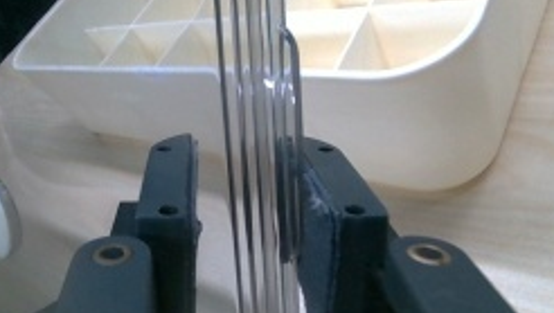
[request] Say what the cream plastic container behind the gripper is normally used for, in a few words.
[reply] Holding and sorting small items
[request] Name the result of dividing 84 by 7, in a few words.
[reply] Twelve
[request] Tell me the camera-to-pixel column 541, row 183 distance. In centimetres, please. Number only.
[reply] 20.0
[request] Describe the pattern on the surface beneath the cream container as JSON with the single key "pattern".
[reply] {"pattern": "light wood grain"}
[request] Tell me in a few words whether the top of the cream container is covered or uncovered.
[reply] Uncovered, open at the top
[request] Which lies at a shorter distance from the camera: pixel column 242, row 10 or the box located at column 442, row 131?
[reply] pixel column 242, row 10
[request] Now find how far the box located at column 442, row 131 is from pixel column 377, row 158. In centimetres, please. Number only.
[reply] 3.1
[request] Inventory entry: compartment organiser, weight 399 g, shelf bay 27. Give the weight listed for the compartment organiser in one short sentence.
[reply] The listed weight is 399 g.
